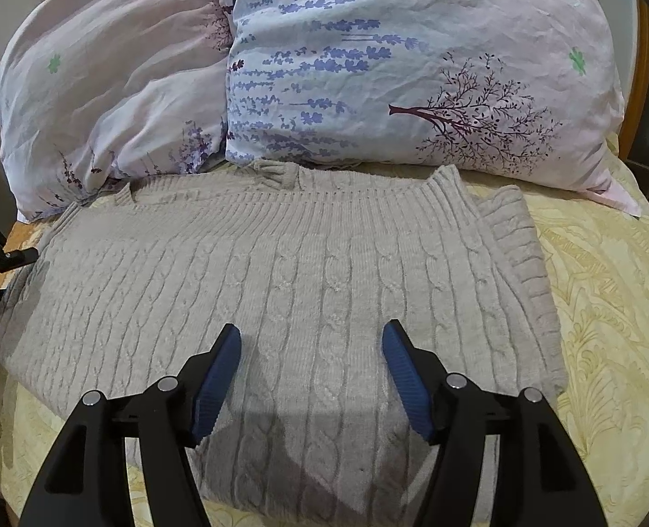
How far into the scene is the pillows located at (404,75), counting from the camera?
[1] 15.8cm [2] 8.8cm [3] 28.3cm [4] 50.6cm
1
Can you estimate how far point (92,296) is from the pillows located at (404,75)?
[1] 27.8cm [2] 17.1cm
1
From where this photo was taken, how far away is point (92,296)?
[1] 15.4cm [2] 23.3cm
1
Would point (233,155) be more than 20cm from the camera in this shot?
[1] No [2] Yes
2
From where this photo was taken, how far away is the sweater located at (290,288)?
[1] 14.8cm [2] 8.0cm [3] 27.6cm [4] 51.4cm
1
